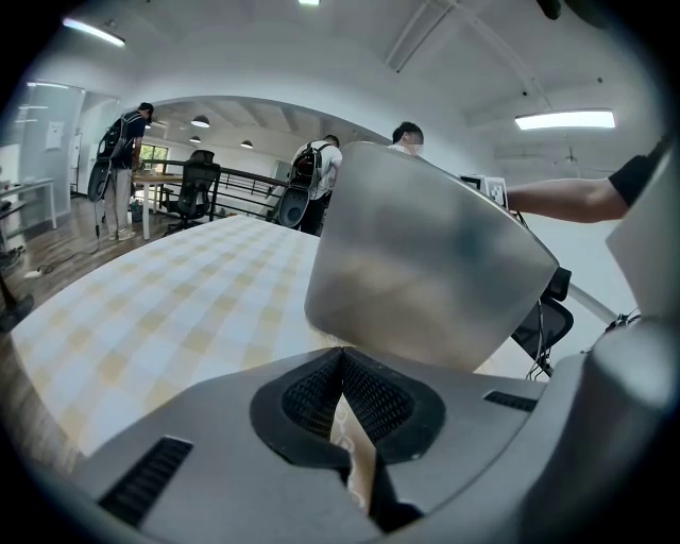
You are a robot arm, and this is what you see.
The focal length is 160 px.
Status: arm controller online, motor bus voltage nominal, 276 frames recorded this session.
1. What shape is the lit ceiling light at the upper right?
A long, narrow rectangle
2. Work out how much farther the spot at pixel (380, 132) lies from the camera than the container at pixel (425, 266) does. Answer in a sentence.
The spot at pixel (380, 132) is 198.8 centimeters farther back.
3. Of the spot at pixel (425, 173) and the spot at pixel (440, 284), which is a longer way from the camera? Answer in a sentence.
The spot at pixel (440, 284) lies farther out.
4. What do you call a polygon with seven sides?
A heptagon
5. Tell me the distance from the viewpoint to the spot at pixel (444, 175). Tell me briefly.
Around 11.6 centimeters.
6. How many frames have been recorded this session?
276 frames have been recorded this session.
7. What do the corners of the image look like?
They are dark, because the wide-angle view fades to black around the edges.
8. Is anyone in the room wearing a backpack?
Yes, people in the background are wearing backpacks.
